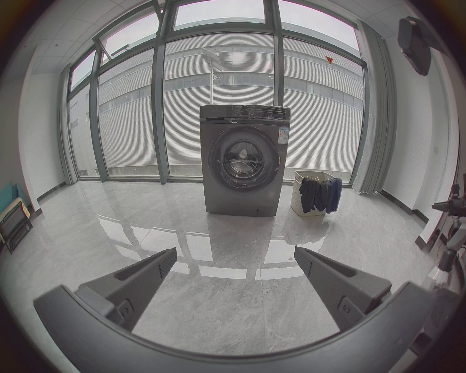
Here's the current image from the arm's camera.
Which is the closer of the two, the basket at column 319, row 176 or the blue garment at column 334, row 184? The blue garment
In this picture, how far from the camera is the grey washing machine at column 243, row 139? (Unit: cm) 78.0 cm
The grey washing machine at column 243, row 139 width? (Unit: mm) 575 mm
